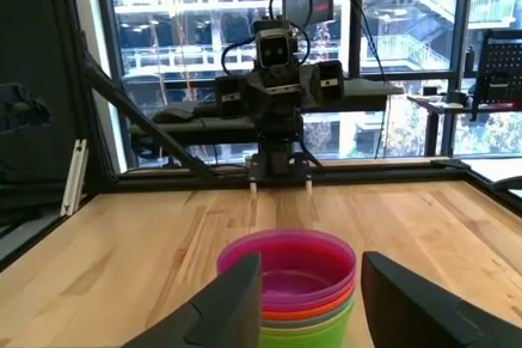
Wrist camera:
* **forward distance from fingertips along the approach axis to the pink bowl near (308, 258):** 9.4 inches
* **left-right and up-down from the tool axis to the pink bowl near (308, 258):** right by 0.7 inches; down by 5.1 inches
